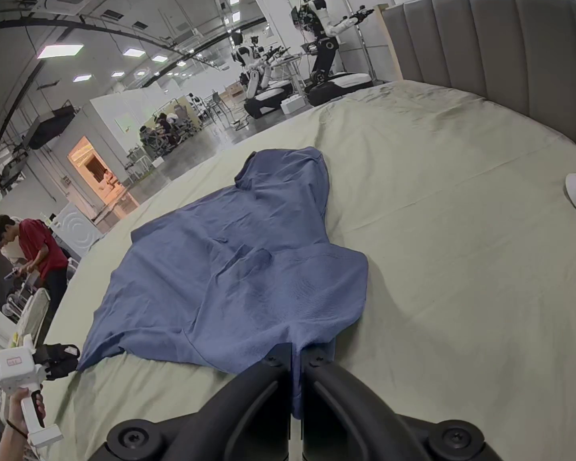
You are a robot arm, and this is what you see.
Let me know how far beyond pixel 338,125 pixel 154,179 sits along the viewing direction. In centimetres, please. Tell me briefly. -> The distance from the camera to pixel 154,179 exceeds that to pixel 338,125 by 367.1 cm.
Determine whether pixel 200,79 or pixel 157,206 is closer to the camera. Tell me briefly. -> In the comparison between pixel 200,79 and pixel 157,206, the closer to the camera is pixel 157,206.
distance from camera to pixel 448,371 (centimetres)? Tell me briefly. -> From where the picture was taken, pixel 448,371 is about 12.9 cm away.
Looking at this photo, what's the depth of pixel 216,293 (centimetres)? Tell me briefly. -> In this image, the depth of pixel 216,293 is roughly 28.6 cm.
